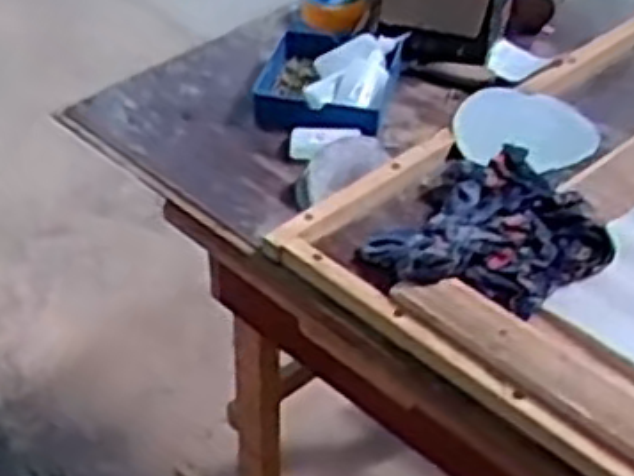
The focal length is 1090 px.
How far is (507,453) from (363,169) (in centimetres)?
33.2

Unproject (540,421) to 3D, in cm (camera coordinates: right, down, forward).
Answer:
(17.5, 14.4, 85.1)

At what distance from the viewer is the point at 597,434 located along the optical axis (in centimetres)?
82.7

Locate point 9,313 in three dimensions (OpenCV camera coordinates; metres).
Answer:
(-0.600, 0.147, 2.096)

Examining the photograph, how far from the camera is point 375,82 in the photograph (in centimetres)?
116.8

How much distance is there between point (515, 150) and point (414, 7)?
0.255 meters

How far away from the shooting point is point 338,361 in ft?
3.350

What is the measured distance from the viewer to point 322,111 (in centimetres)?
114.6

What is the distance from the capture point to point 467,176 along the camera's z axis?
1.064 metres

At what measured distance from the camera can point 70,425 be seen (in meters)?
1.810

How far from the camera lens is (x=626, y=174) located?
1.077m

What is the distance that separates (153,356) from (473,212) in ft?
3.297

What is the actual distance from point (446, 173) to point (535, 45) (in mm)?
273

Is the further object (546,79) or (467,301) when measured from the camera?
(546,79)

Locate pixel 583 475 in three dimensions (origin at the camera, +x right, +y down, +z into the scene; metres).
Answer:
(0.206, 0.183, 0.840)

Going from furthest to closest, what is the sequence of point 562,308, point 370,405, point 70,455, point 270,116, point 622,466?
1. point 70,455
2. point 270,116
3. point 370,405
4. point 562,308
5. point 622,466

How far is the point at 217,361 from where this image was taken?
1.817 m

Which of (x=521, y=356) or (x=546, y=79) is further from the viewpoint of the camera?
(x=546, y=79)

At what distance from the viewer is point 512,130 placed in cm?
113.0

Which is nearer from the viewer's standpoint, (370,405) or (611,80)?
(370,405)

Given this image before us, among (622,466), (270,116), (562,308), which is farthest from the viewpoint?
(270,116)

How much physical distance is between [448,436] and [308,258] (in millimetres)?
204

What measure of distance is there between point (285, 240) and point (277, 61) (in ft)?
0.980
